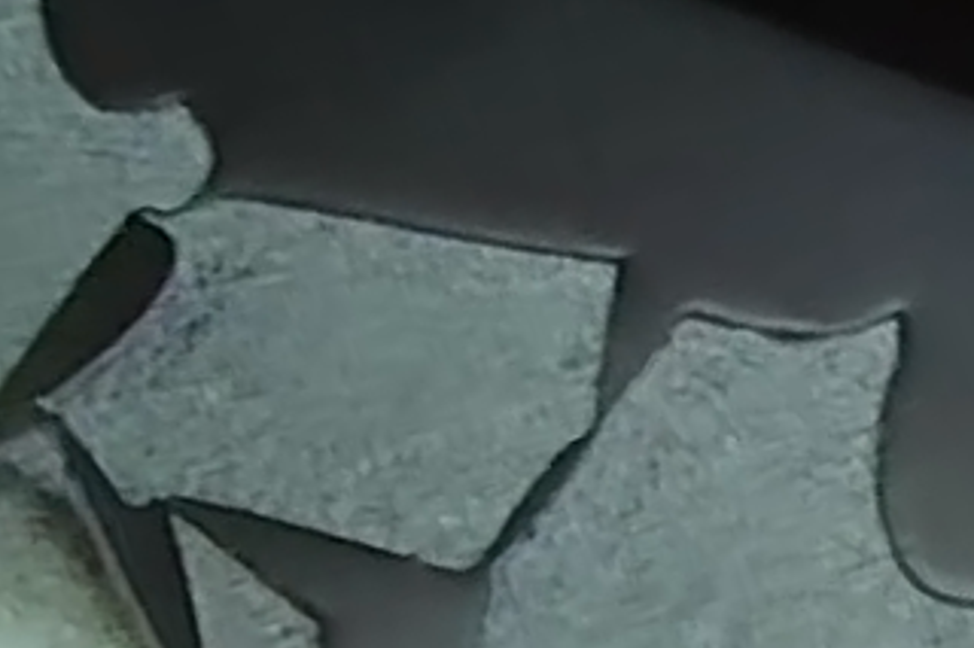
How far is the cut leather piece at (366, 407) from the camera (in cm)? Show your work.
Endpoints: (110, 346), (589, 430)
Physical span ≈ 10.5 cm
Span in the image = √((589 - 110)² + (430 - 346)²) = 486 px
Focal length ≈ 1740 px
Depth = focal length · physical span / span in the image = 1740 · 10.5 / 486 = 37.6 cm
